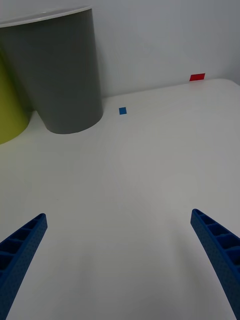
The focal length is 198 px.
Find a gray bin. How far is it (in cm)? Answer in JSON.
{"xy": [57, 70], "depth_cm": 39.0}
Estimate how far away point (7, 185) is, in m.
0.40
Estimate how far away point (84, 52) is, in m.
0.39
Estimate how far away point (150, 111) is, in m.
0.50
